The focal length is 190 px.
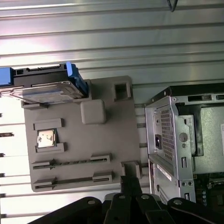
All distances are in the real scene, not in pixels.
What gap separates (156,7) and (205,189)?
0.38m

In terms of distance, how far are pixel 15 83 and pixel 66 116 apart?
0.15m

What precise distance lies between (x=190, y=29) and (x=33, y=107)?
34.9cm

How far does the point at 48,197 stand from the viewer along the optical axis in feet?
1.19

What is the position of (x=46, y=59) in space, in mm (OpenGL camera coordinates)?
(-132, 105, -378)

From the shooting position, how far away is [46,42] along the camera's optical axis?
0.38 metres

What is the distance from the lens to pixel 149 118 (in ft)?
1.18

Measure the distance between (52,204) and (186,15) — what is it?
0.47 m

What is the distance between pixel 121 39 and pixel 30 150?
286 mm

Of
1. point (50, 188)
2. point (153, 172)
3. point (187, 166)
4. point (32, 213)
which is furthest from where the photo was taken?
point (32, 213)

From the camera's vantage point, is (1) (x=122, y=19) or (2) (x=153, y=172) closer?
(2) (x=153, y=172)

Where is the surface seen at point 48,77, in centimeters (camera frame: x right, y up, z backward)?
(-7.5, 4.1, -22.0)

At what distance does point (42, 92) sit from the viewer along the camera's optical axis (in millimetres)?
253

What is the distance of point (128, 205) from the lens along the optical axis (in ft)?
0.32

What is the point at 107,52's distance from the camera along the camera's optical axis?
0.38 metres

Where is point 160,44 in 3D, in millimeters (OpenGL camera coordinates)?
(100, 138, -377)

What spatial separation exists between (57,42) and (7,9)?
12.5cm

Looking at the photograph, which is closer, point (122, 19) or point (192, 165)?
point (192, 165)

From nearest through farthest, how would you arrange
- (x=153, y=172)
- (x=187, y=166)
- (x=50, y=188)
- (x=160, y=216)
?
(x=160, y=216) → (x=187, y=166) → (x=153, y=172) → (x=50, y=188)

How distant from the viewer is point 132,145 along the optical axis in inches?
14.18

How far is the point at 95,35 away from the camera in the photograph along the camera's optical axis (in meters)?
0.38

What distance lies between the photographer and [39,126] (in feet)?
1.16

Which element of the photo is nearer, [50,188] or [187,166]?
[187,166]
